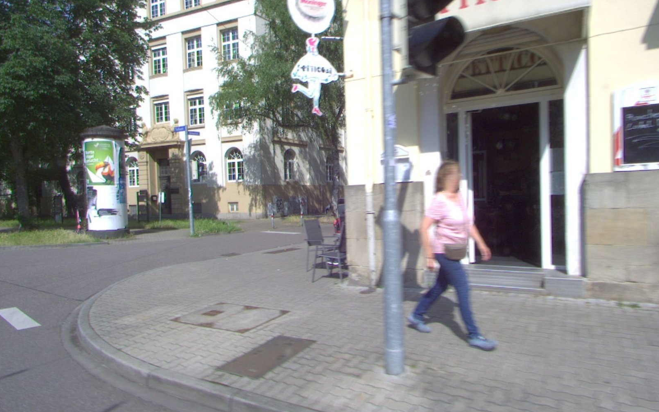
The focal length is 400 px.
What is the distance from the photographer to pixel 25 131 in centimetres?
1835

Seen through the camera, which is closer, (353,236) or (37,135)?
(353,236)

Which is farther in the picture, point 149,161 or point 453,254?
point 149,161

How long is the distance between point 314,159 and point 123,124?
1523 centimetres

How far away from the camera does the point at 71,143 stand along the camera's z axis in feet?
69.0

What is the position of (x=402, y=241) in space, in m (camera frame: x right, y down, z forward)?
(0.62, 0.29, 3.40)

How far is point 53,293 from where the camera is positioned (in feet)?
24.5

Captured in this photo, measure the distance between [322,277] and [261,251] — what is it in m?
5.74

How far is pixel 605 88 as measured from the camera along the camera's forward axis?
464 cm

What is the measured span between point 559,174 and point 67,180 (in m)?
43.3

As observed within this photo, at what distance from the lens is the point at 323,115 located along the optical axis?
6.41 m

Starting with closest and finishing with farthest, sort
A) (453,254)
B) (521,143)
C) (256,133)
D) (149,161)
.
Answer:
(453,254)
(521,143)
(256,133)
(149,161)

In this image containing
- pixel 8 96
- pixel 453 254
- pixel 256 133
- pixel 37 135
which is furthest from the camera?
pixel 256 133

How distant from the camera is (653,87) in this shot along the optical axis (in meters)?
4.37

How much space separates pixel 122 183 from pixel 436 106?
14.9 meters

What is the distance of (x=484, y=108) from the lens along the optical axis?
5.80 meters

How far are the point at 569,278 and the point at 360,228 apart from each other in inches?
115

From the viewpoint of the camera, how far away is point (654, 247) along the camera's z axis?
438 cm

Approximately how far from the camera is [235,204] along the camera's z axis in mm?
29073

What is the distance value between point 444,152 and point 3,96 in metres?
17.9

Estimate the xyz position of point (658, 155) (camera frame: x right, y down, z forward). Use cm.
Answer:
(367, -54, 435)

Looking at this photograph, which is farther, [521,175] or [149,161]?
[149,161]

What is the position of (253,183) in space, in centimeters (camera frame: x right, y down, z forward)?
(-521, -149, 2820)
